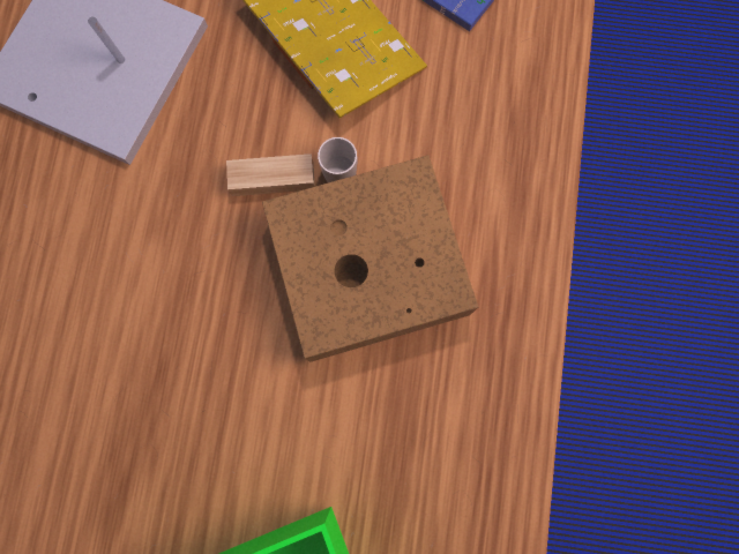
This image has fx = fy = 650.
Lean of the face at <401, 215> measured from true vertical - 90°
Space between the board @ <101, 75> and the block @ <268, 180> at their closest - 0.086 meters
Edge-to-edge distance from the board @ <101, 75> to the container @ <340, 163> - 0.163 meters
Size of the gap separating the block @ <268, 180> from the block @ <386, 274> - 0.014 meters
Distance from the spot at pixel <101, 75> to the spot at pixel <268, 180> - 0.190 meters
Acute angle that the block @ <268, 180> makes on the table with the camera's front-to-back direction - 87°
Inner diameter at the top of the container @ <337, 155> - 0.031 meters
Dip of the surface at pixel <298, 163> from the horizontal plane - 0°
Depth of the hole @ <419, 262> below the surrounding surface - 0.013 meters
